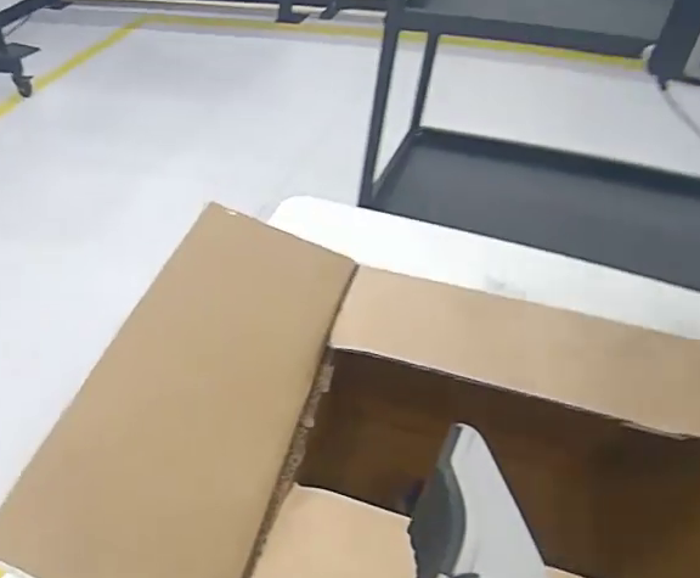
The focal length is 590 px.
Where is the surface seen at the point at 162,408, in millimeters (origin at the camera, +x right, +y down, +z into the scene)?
(-95, 61, 295)

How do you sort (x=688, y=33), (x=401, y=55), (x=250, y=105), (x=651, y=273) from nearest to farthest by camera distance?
1. (x=688, y=33)
2. (x=651, y=273)
3. (x=250, y=105)
4. (x=401, y=55)

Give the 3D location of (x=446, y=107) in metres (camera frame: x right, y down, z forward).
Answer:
(0.345, -0.680, 2.595)

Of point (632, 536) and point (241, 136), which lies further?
point (241, 136)

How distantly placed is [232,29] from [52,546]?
3329 millimetres

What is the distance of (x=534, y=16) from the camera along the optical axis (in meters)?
0.960

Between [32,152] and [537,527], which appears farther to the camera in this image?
[32,152]

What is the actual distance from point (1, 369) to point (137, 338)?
1.206 m

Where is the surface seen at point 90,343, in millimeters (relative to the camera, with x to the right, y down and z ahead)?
(-638, 121, 1385)

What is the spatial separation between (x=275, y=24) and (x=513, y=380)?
126.57 inches

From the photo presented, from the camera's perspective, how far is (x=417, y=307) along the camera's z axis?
16.14 inches

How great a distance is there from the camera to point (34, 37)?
3159 millimetres

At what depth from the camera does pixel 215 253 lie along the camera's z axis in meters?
0.398

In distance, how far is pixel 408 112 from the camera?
2511 mm

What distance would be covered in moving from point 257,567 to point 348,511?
0.062 m

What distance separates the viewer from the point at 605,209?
1.259m

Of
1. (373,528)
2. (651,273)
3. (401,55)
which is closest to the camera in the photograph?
(373,528)

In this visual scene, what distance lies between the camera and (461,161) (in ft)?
4.524

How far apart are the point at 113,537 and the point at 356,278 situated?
0.810ft

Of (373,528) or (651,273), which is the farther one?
(651,273)

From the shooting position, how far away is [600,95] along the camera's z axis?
2735 mm

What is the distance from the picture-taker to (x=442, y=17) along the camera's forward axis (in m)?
0.950

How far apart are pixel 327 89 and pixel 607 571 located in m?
2.449
